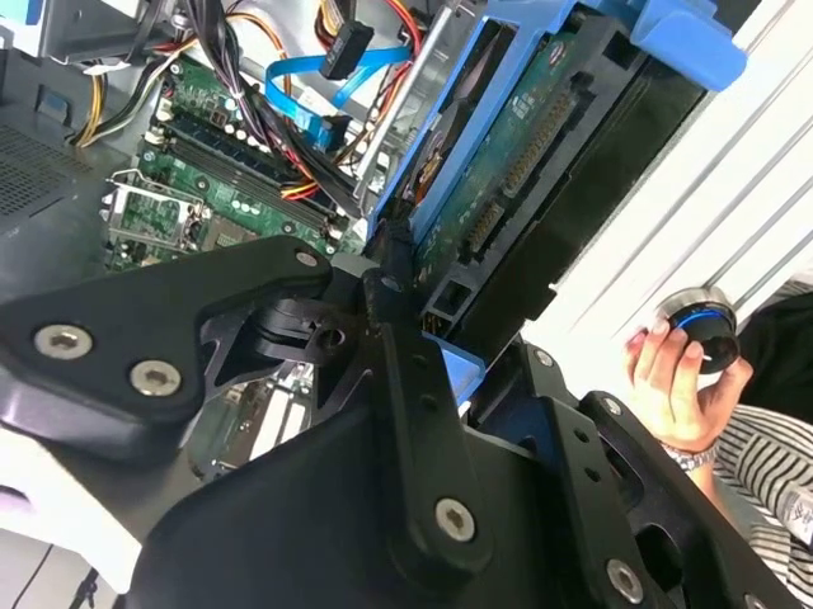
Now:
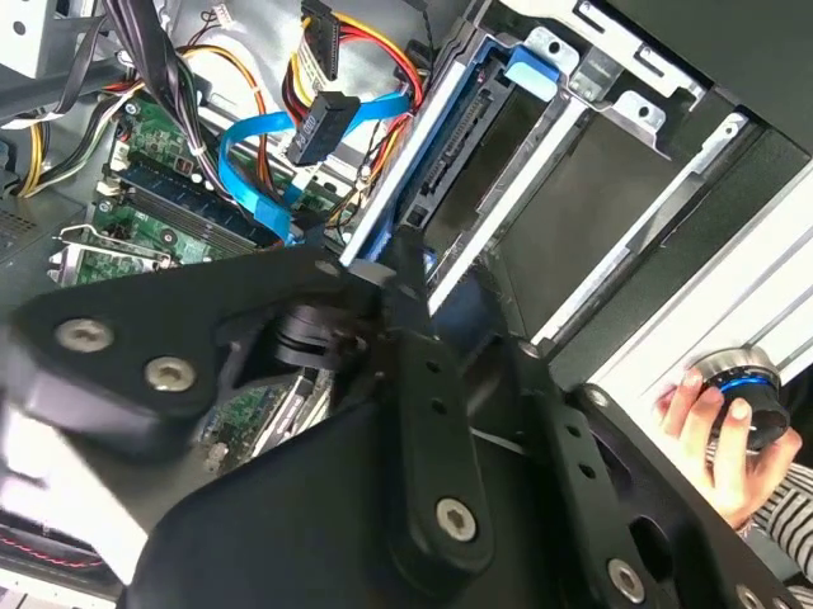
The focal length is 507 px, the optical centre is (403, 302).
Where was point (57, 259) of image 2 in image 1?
[108, 200]
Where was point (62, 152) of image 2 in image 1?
[112, 109]
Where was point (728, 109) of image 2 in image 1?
hidden
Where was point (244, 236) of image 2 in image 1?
[270, 177]
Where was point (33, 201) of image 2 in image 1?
[87, 151]
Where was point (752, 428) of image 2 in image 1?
[707, 358]
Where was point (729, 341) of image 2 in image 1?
[691, 282]
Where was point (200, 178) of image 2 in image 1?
[232, 128]
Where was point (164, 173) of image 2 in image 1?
[201, 124]
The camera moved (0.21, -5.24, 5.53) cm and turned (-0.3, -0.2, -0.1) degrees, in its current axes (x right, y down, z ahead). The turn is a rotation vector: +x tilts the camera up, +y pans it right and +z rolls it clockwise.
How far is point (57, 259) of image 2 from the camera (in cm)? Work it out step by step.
Match in image 1: (108, 200)
Lens distortion: small
Corrected for the turn = (108, 200) rotated by (0.3, 0.2, 0.1) degrees = (110, 197)
Parallax in y = 197 − 259 = -62 px
Pixels from centre = 197 − 302 = -105 px
Depth = (focal length × move down − pixels from centre × move ahead) / parallax = (507 × (-5.24) − (-105) × 5.53) / (-62) = (-2656.68 − (-580.65)) / (-62) = -2076.03 / (-62) = 33.5 cm
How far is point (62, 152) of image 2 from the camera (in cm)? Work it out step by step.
Match in image 1: (112, 109)
Lens distortion: small
Corrected for the turn = (112, 109) rotated by (0.3, 0.2, 0.1) degrees = (114, 106)
Parallax in x = 114 − 62 = 52 px
Pixels from centre = 114 − 403 = -289 px
Depth = (focal length × move right − pixels from centre × move ahead) / parallax = (507 × 0.21 − (-289) × 5.53) / 52 = (106.47 − (-1598.17)) / 52 = 1704.64 / 52 = 32.8 cm
